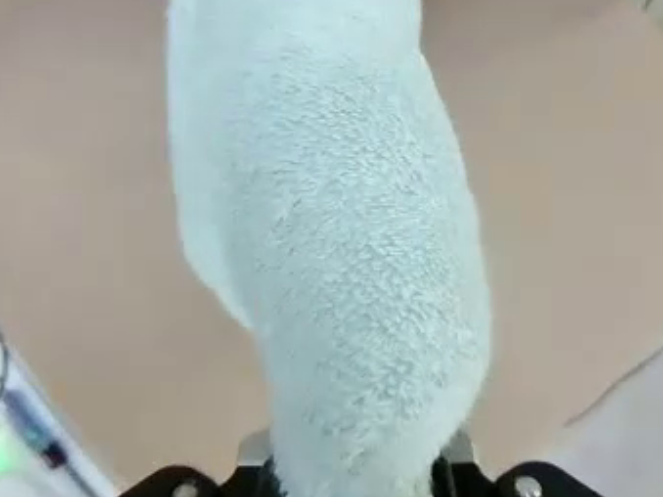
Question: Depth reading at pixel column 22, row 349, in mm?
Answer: 538mm

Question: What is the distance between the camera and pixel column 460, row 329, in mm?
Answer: 103mm

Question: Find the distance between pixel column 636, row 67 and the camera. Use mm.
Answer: 562mm

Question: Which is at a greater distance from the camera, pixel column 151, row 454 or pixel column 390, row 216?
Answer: pixel column 151, row 454

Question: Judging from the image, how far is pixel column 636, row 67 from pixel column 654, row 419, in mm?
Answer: 1239mm

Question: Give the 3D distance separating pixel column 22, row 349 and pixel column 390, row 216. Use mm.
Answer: 508mm

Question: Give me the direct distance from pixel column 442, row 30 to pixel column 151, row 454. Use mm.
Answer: 415mm

